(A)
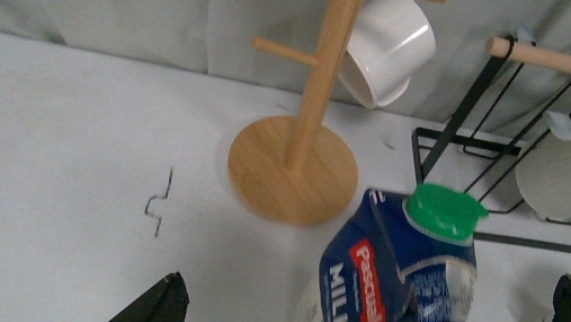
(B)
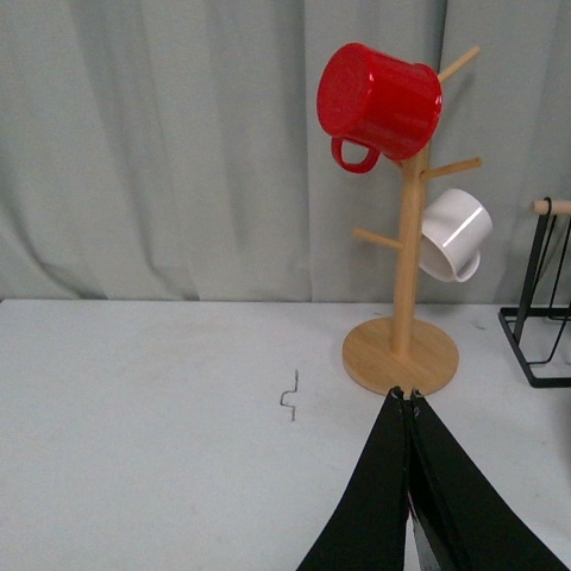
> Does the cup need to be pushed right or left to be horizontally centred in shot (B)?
Left.
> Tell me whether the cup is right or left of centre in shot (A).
Right.
